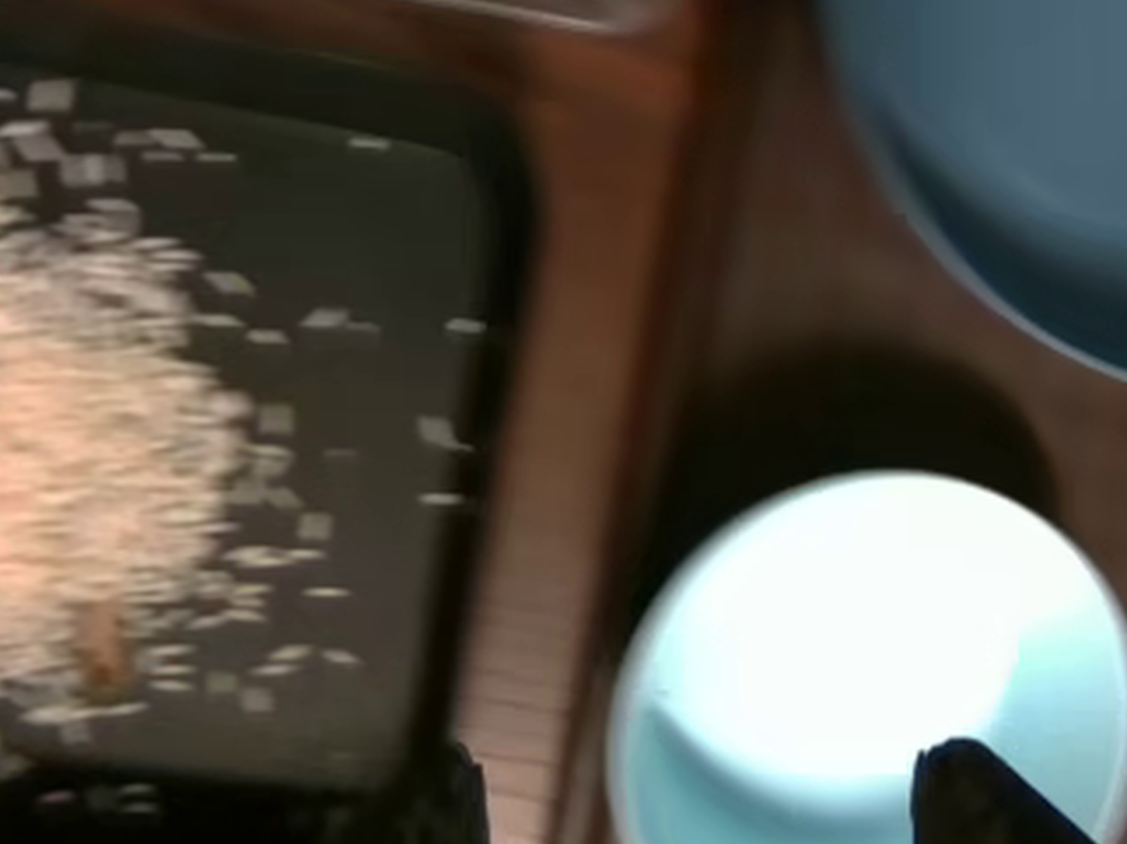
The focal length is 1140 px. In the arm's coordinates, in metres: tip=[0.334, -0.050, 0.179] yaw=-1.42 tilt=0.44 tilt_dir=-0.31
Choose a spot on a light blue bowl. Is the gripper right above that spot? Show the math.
Light blue bowl: at (887, 621)
Spot straight below the gripper: (531, 484)
Offset right in the picture ≈ 0.091 m
Offset up in the picture ≈ -0.036 m
Picture right, in the arm's axes = (cos(yaw), sin(yaw)) = (cos(-1.42), sin(-1.42)) = (0.150, -0.989)
Picture up, in the arm's axes = (-sin(yaw), cos(yaw)) = (0.989, 0.150)
Move = offset right * picture right + offset up * picture up = 0.091 * (0.150, -0.989) + (-0.036) * (0.989, 0.150) = (-0.022, -0.095) m
New position = tip + move = (0.334, -0.050) + (-0.022, -0.095) = (0.312, -0.145) m
Length of the move = sqrt((-0.022)^2 + (-0.095)^2) = 0.098 m
Lined up (within 0.02 m)? 0.098 >= 0.02, so no
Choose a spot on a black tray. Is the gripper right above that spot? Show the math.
Black tray: at (358, 204)
Spot straight below the gripper: (531, 484)
Offset right in the picture ≈ -0.039 m
Offset up in the picture ≈ 0.067 m
Picture right, in the arm's axes = (cos(yaw), sin(yaw)) = (cos(-1.42), sin(-1.42)) = (0.150, -0.989)
Picture up, in the arm's axes = (-sin(yaw), cos(yaw)) = (0.989, 0.150)
Move = offset right * picture right + offset up * picture up = -0.039 * (0.150, -0.989) + 0.067 * (0.989, 0.150) = (0.060, 0.049) m
New position = tip + move = (0.334, -0.050) + (0.060, 0.049) = (0.394, -0.001) m
Length of the move = sqrt(0.060^2 + 0.049^2) = 0.077 m
Lined up (within 0.02 m)? 0.077 >= 0.02, so no
